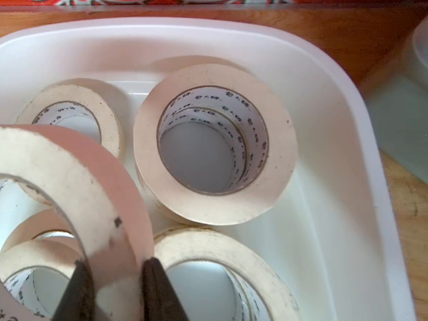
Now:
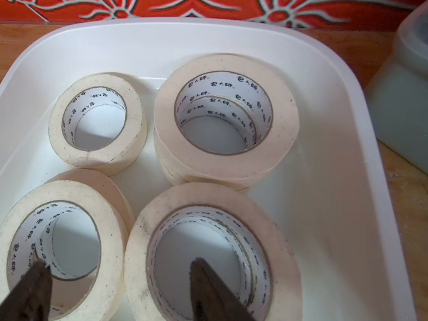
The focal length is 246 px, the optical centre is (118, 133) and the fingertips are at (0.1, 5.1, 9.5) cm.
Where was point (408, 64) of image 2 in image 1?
[418, 79]
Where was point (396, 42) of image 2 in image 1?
[407, 52]
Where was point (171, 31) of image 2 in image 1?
[145, 35]
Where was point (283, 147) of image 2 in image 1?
[281, 181]
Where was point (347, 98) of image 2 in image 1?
[352, 121]
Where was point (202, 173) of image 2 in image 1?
[195, 219]
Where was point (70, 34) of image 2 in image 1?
[23, 42]
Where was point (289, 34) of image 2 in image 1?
[283, 39]
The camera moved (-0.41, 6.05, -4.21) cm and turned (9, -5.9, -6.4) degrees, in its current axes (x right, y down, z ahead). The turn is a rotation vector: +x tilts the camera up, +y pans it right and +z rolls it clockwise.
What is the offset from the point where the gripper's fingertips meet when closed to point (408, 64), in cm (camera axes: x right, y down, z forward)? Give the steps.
Match in image 1: (418, 79)
Lens distortion: small
Corrected for the turn = (418, 79) rotated by (-9, 5.9, 6.4) degrees = (488, 153)
Shift in y = 153 − 64 = 89 px
Pixels from centre = 153 − 133 = 20 px
Depth = (focal length × move down − pixels from centre × move ahead) / shift = (246 × 6.05 − 20 × (-4.21)) / 89 = (1488.3 − (-84.2)) / 89 = 1572.5 / 89 = 17.7 cm
Right of the camera ≈ 21.0 cm
Down from the camera ≈ -4.6 cm
From the fingertips = (right, down, depth) − fingertips = (21.0, -4.6, 17.7) − (0.1, 5.1, 9.5) = (20.9, -9.7, 8.2) cm
Is that point where the fingertips would close? no
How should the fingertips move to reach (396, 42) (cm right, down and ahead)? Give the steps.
Match in image 1: (407, 52)
Lens distortion: small
Corrected for the turn = (407, 52) rotated by (-9, 5.9, 6.4) degrees = (471, 122)
Shift in y = 122 − 42 = 80 px
Pixels from centre = 122 − 133 = -11 px
Depth = (focal length × move down − pixels from centre × move ahead) / shift = (246 × 6.05 − (-11) × (-4.21)) / 80 = (1488.3 − 46.31) / 80 = 1441.99 / 80 = 18.0 cm
Right of the camera ≈ 20.5 cm
Down from the camera ≈ -6.2 cm
From the fingertips = (right, down, depth) − fingertips = (20.5, -6.2, 18.0) − (0.1, 5.1, 9.5) = (20.4, -11.3, 8.5) cm
Is that point where the fingertips would close? no
